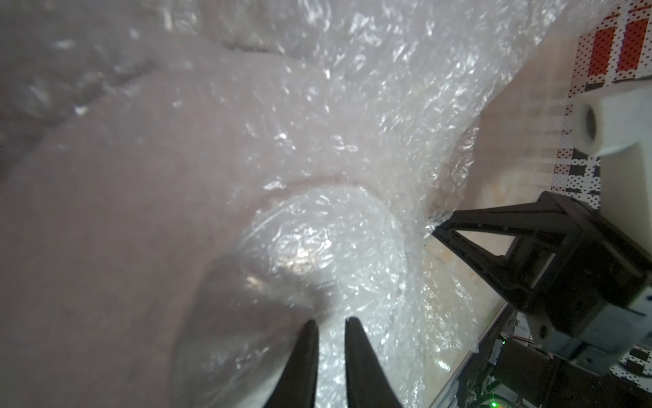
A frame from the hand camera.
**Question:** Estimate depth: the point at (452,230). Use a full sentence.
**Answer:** From the viewpoint of this photo, the point at (452,230) is 7.2 inches away.

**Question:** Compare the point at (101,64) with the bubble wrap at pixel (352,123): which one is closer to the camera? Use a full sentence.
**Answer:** Between the point at (101,64) and the bubble wrap at pixel (352,123), the one that comes first in depth is the point at (101,64).

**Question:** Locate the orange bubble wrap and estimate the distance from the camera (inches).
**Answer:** I don't see the orange bubble wrap anywhere in the frame.

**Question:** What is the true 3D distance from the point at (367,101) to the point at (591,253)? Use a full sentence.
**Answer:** As the crow flies, the point at (367,101) to the point at (591,253) is 6.3 inches.

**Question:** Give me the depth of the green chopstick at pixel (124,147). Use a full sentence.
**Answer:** I can't spot any green chopstick.

